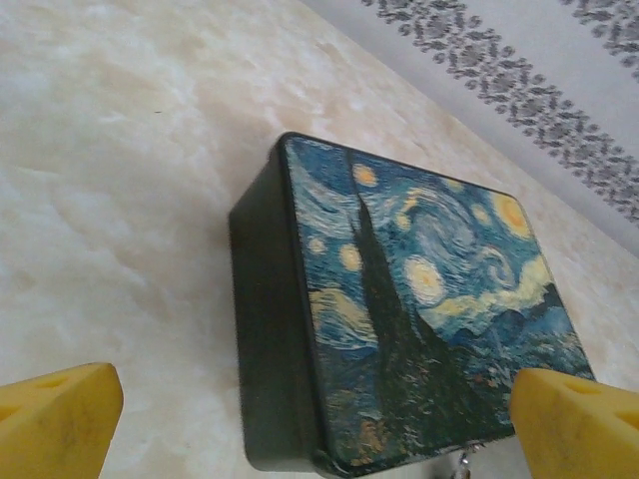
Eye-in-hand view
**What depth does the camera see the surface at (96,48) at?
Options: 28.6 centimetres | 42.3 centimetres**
28.6 centimetres

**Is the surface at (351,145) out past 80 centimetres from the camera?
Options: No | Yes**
No

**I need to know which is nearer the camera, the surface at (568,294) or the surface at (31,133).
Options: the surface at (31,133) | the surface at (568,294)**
the surface at (31,133)

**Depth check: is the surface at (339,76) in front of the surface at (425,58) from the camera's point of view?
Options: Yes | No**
Yes

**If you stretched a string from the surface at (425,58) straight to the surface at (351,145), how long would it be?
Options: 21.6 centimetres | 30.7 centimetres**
21.6 centimetres

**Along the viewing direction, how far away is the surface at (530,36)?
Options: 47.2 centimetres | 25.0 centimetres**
47.2 centimetres

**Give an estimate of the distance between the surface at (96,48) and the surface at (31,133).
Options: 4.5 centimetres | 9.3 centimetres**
9.3 centimetres

